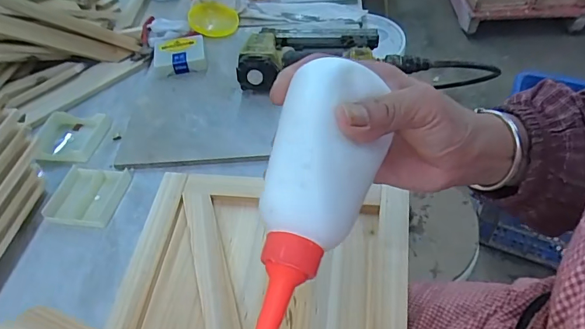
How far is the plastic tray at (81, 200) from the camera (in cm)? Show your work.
Edges: (41, 214), (130, 174)
Real span ≈ 10.7 cm
Apparent span = sqrt((130 - 41)^2 + (214 - 174)^2) = 98 px
Focal length ≈ 420 px
Depth = focal length * real span / apparent span = 420 * 10.7 / 98 = 45.9 cm
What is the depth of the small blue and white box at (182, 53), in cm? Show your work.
Edges: (152, 60), (205, 52)
Real span ≈ 7.9 cm
Apparent span = sqrt((205 - 152)^2 + (60 - 52)^2) = 54 px
Depth = focal length * real span / apparent span = 420 * 7.9 / 54 = 61.4 cm
